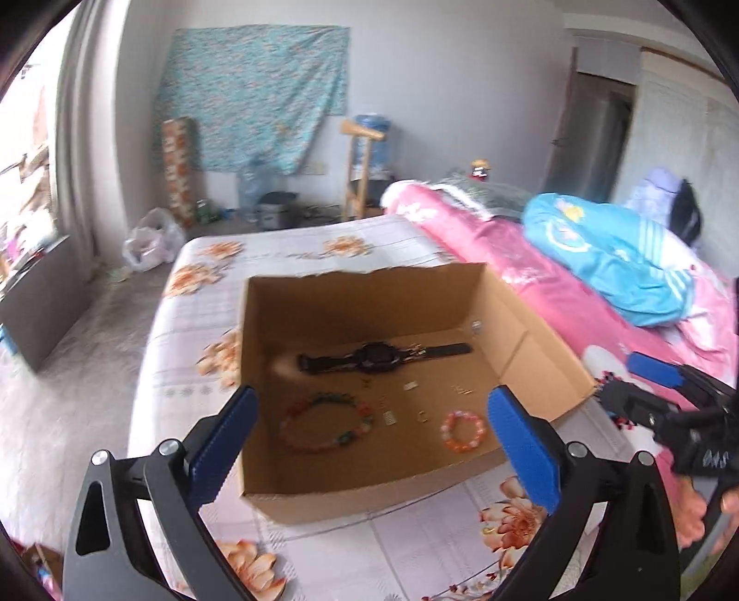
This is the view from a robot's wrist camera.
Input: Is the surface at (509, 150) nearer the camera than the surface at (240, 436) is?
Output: no
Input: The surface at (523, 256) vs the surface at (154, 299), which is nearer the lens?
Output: the surface at (523, 256)
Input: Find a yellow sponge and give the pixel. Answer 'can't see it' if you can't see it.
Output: can't see it
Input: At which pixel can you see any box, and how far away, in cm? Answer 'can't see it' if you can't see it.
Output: (360, 296), 32.7 cm
